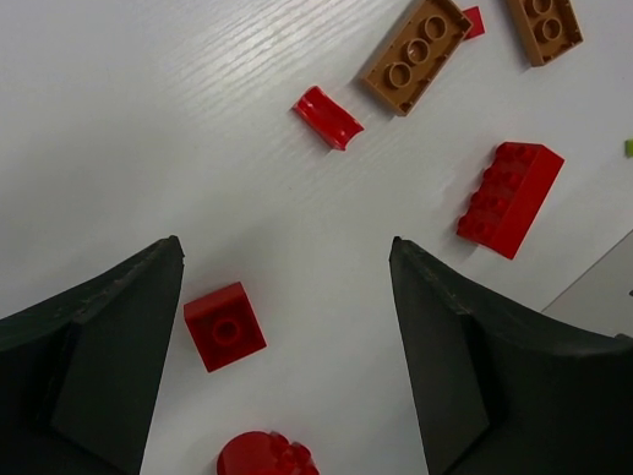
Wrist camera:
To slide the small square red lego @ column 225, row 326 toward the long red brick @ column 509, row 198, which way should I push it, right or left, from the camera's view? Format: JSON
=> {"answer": "right"}
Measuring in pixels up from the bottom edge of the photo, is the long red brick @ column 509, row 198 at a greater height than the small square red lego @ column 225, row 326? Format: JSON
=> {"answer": "yes"}
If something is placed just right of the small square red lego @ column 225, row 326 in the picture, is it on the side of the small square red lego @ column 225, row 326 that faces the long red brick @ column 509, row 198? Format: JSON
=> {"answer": "yes"}
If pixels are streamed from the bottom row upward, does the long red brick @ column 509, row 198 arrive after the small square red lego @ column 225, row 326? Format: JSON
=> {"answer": "yes"}
